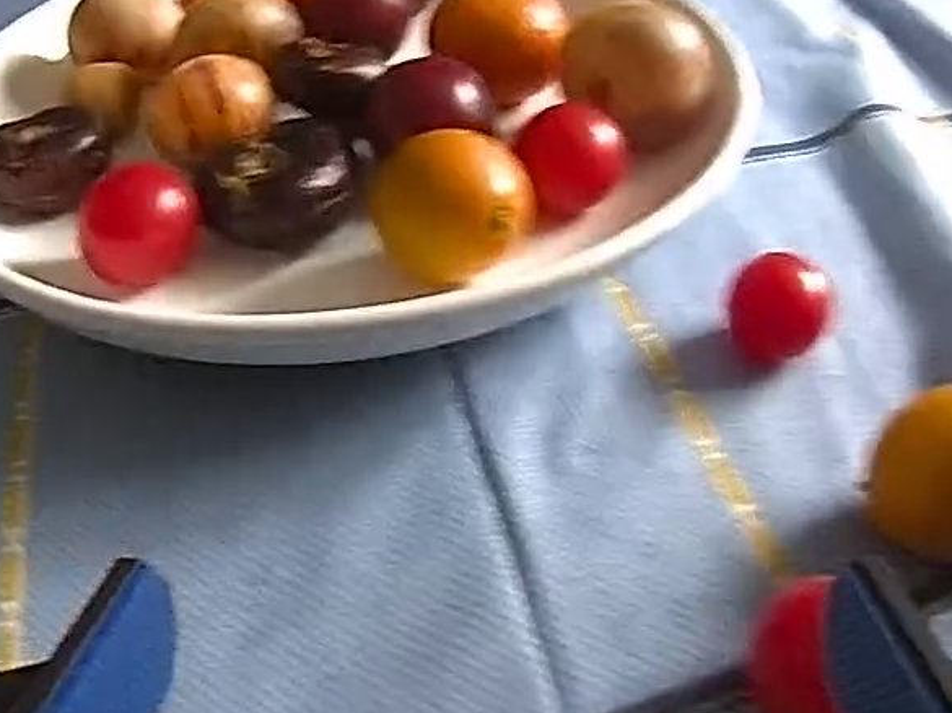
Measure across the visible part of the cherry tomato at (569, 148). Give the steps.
True span ≈ 2.8 cm
Edge pixels: (549, 108), (596, 202)
Span in pixels = √((596 − 549)² + (202 − 108)²) = 105 px
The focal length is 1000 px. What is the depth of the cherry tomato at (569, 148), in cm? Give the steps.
Distance = focal length × true span / span in pixels = 1000 × 2.8 / 105 = 26.7 cm
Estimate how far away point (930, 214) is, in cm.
28.7
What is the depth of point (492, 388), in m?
0.238
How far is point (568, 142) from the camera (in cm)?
26.2
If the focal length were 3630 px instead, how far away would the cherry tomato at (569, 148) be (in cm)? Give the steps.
Distance = focal length × true span / span in pixels = 3630 × 2.8 / 105 = 96.8 cm
